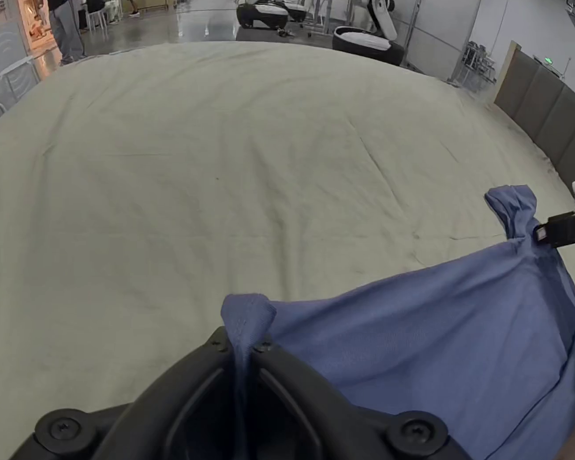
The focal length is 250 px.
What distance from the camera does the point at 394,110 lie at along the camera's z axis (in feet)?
1.537

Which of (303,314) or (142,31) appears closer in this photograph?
(303,314)

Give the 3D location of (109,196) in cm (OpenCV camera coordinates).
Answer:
(-19.1, -3.5, 22.1)

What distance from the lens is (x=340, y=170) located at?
0.996 ft

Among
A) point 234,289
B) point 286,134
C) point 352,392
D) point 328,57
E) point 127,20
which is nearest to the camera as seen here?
point 352,392

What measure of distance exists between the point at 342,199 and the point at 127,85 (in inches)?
19.26

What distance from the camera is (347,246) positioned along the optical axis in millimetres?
237

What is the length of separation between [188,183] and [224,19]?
4863mm

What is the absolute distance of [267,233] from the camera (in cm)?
22.9

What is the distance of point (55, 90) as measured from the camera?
383 mm

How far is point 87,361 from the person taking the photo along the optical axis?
0.130 meters

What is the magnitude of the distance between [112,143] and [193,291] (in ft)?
0.825

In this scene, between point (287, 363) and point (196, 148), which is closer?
point (287, 363)

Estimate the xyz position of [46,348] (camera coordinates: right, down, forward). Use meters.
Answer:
(-0.189, 0.102, 0.122)

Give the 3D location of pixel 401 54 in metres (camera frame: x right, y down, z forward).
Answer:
(1.256, -1.747, 2.004)

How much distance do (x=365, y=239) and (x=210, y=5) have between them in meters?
7.085

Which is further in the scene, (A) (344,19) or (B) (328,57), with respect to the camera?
(A) (344,19)

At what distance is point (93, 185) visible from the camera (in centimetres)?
22.6

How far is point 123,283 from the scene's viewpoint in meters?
0.173

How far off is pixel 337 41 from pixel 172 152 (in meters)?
2.611

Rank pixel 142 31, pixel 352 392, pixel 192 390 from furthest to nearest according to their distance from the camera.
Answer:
1. pixel 142 31
2. pixel 352 392
3. pixel 192 390

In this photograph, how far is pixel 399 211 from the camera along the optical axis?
28.0 cm

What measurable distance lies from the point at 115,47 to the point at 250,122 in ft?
12.089
